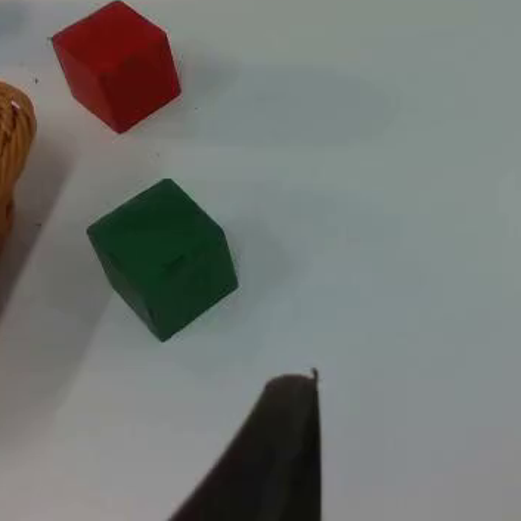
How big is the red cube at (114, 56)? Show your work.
True span ≈ 6.8 cm
Edge pixels: (90, 13), (148, 116)
Span in pixels = √((148 − 90)² + (116 − 13)²) = 118 px
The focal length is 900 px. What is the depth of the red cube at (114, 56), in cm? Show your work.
Depth = focal length × true span ÷ span in pixels = 900 × 6.8 ÷ 118 = 51.9 cm
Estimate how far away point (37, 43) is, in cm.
59.8
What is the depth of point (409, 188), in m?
0.505
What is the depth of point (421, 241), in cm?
48.1
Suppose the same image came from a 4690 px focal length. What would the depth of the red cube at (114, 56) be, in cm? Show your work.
Depth = focal length × true span ÷ span in pixels = 4690 × 6.8 ÷ 118 = 270.3 cm
